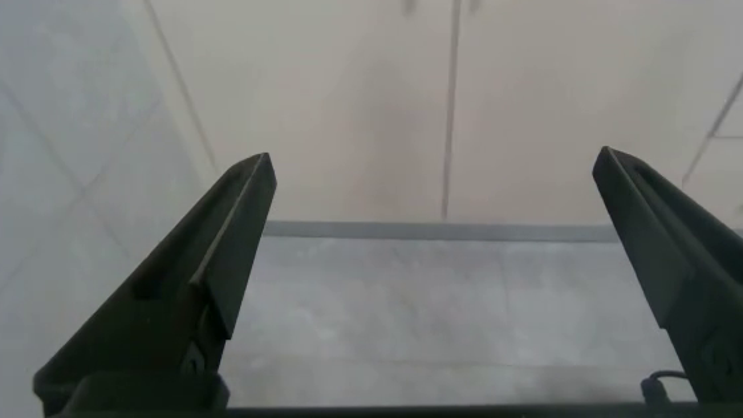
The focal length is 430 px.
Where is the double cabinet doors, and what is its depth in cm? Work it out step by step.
Pixel: (445, 60)
Opposite edges: (185, 82), (737, 82)
Size in the image = 737 - 185 = 552 px
Physical size ≈ 76.8 cm
Depth = focal length * physical size / size in the image = 430 * 76.8 / 552 = 59.8 cm
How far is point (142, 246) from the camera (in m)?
0.602
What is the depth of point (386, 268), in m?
0.860
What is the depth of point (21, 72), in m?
0.418
